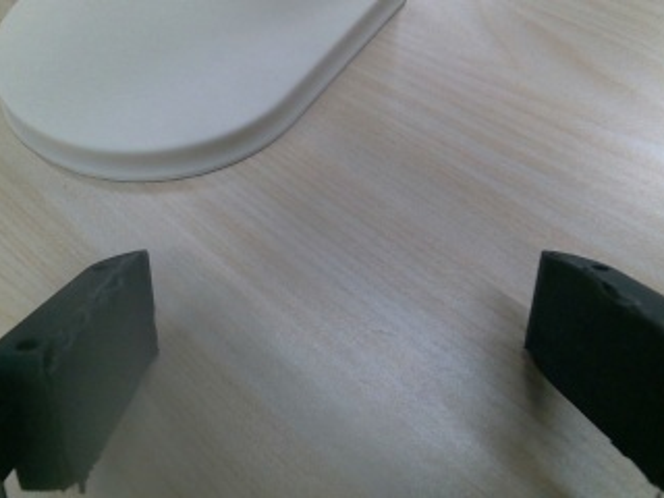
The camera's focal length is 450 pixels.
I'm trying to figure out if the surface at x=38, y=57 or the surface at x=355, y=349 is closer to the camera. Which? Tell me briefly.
Going with the surface at x=355, y=349.
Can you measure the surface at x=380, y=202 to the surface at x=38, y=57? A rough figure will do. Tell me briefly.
roughly 4 inches
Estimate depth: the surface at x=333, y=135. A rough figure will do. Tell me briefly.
Close to 5 inches.
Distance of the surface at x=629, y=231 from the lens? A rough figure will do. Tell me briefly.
It's 5 inches away.
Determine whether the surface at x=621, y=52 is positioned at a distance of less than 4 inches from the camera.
no
